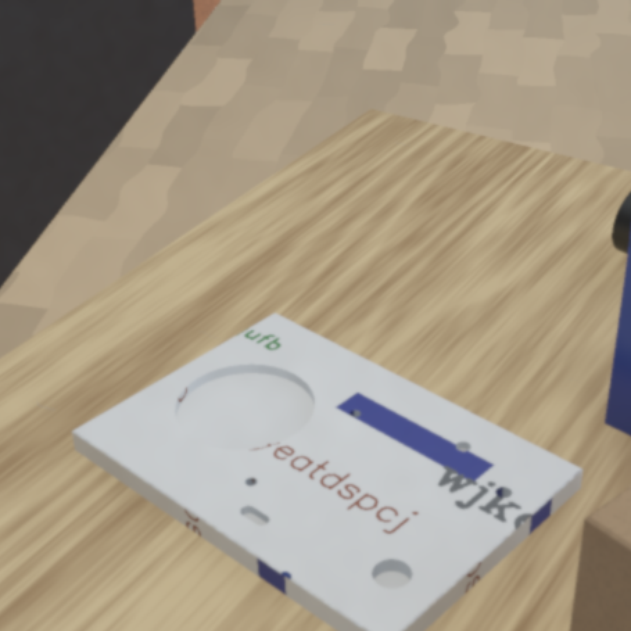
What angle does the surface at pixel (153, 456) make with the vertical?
90°
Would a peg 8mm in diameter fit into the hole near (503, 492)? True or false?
False
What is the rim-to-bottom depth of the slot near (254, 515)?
3mm
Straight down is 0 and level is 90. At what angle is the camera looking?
57°
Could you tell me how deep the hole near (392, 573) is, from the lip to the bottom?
5mm
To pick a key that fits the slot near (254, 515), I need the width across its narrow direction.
5mm
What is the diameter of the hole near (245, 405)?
50mm
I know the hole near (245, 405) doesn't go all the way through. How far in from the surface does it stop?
4mm
